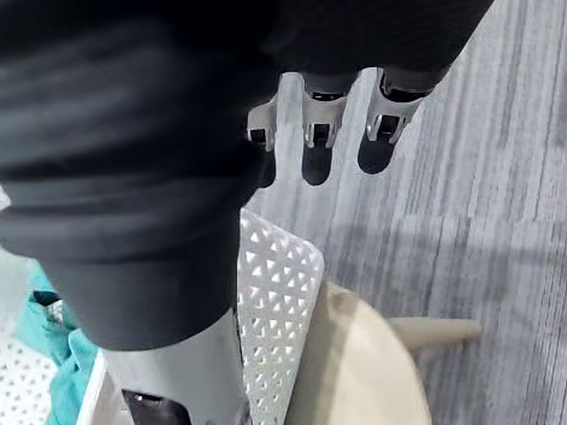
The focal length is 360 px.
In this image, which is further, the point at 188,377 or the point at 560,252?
the point at 560,252

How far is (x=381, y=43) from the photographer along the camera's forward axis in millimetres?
84

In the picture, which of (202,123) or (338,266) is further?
(338,266)

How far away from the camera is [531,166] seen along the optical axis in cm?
56.7

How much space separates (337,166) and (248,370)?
61.9 cm

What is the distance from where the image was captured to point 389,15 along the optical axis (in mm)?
73

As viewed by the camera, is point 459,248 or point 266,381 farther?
point 459,248

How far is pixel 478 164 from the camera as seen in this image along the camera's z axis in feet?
1.988

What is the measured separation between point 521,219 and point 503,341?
0.585 ft

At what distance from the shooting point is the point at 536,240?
1.755 feet

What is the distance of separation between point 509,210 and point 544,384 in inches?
9.68

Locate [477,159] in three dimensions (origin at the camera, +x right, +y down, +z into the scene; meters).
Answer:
(0.307, -0.082, 0.609)

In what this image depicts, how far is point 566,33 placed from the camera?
597mm

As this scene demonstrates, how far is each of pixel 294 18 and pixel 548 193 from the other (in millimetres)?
612

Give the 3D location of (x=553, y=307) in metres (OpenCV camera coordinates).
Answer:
(0.364, 0.130, 0.500)

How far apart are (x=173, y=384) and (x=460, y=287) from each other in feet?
1.933

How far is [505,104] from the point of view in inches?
24.10

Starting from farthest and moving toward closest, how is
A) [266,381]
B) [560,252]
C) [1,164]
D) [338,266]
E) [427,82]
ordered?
[338,266], [560,252], [266,381], [427,82], [1,164]

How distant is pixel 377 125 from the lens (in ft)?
0.553

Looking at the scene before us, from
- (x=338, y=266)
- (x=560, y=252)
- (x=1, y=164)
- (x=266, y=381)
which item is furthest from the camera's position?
(x=338, y=266)

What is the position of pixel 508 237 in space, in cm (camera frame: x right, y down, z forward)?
(33.0, 3.9, 55.3)

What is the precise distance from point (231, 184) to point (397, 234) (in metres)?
0.622

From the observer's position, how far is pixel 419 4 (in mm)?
72
